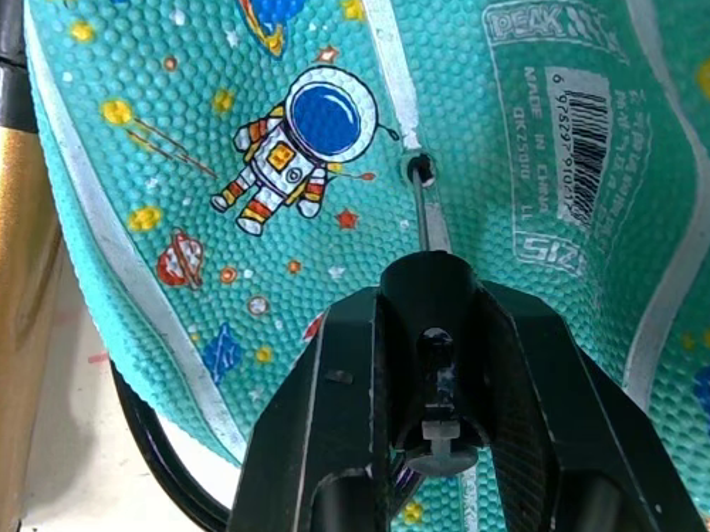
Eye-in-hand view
The camera is separated from the spot at column 585, row 67 by 10 cm.
From the viewpoint of this photo, the spot at column 604, row 195 is 10 cm away.
The spot at column 227, row 230 is at a depth of 12 cm.
From the look of it, the spot at column 687, row 196 is 8 cm from the camera.
The camera sees the spot at column 20, row 443 at a depth of 17 cm.
Depth comparison of the spot at column 655, row 399 and the spot at column 168, row 233: the farther is the spot at column 168, row 233.
The Euclidean distance from the spot at column 227, row 230 to the spot at column 20, row 443 measures 11 cm.
